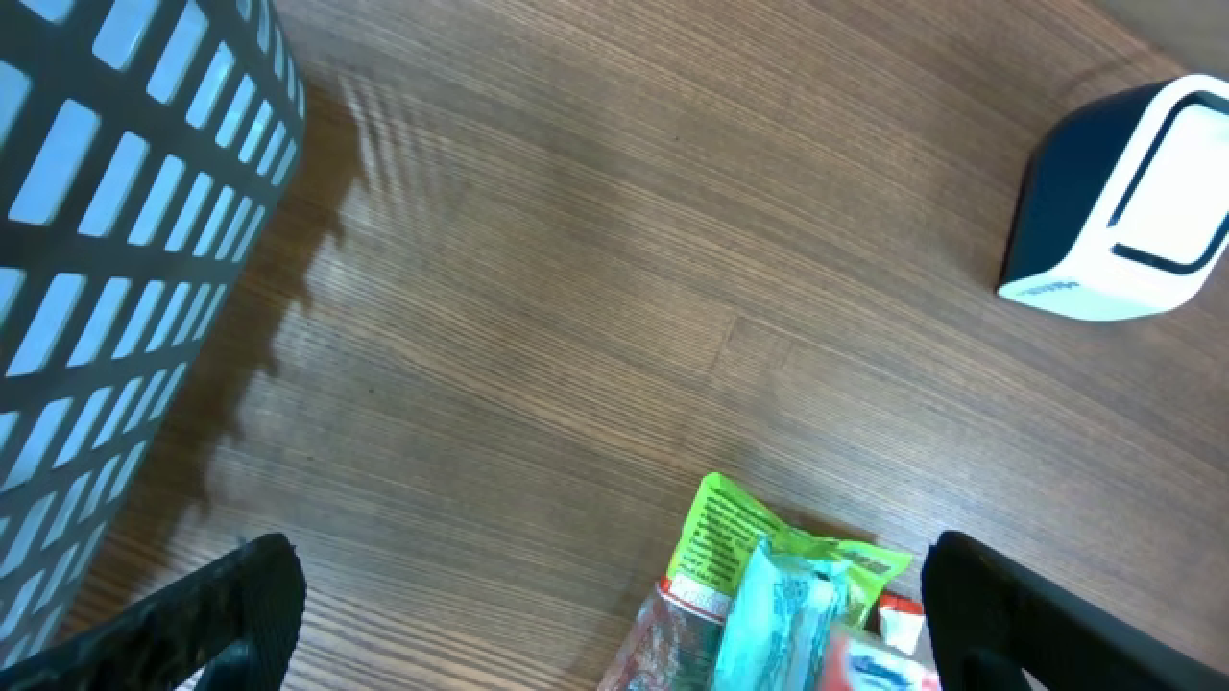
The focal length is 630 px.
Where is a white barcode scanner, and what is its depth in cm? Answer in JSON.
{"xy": [1120, 231], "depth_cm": 32.3}
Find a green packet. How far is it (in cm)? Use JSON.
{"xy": [726, 524], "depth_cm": 33.5}
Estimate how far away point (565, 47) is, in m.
0.331
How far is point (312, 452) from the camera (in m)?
0.315
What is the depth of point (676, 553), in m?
0.334
